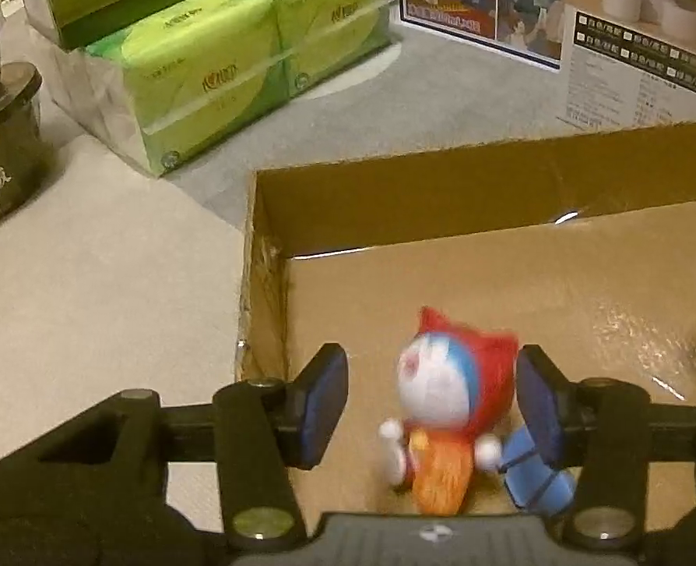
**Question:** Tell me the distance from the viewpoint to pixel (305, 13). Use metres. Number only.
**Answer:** 0.413

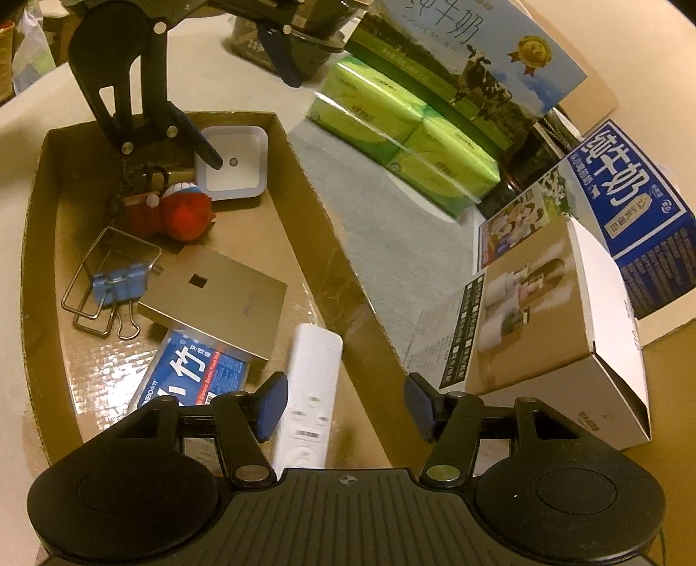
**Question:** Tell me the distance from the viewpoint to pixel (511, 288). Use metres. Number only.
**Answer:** 0.206

